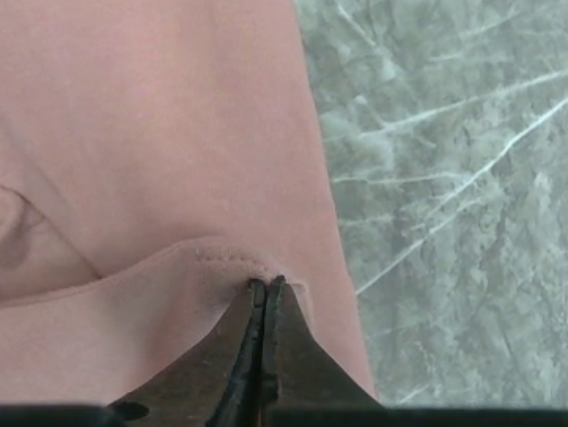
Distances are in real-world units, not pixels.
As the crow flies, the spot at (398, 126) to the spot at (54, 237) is 124 millimetres.
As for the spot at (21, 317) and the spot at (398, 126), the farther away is the spot at (398, 126).
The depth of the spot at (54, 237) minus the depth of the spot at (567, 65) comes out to -78 millimetres.
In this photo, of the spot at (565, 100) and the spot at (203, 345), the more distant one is the spot at (565, 100).
